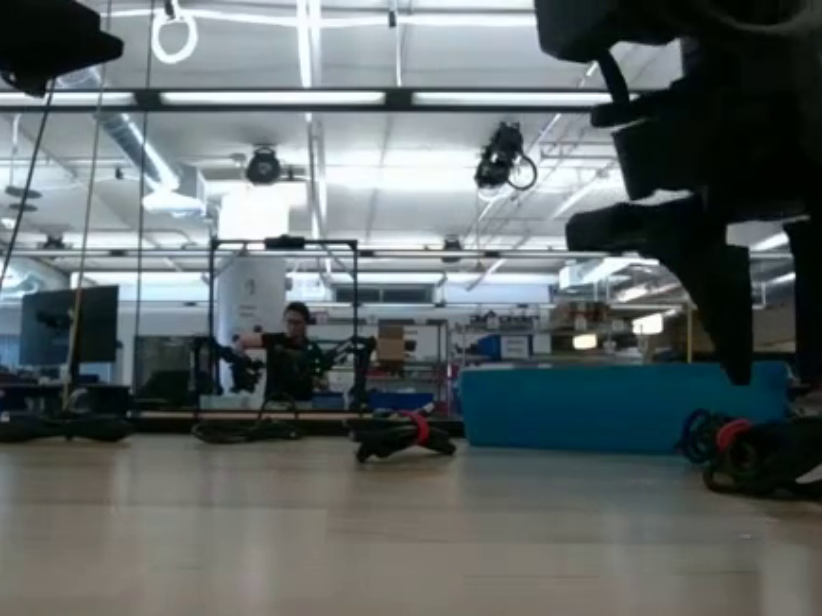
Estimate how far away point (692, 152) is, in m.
0.235
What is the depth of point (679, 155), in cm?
24.0
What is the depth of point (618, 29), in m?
0.258
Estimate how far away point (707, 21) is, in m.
0.276
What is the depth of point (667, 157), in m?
0.243
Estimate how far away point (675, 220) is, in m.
0.299
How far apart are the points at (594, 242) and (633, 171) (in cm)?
7.4
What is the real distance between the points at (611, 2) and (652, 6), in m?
0.021
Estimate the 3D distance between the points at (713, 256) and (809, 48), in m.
0.103
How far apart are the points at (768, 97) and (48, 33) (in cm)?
35.0
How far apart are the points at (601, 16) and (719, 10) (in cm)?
6.9
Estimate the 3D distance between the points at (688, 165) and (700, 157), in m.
0.005
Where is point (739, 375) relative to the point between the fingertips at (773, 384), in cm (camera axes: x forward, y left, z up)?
0.8, 1.0, 0.4
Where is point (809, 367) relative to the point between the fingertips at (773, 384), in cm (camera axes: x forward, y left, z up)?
-1.7, -0.3, 0.9
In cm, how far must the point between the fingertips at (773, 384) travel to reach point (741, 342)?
2.4
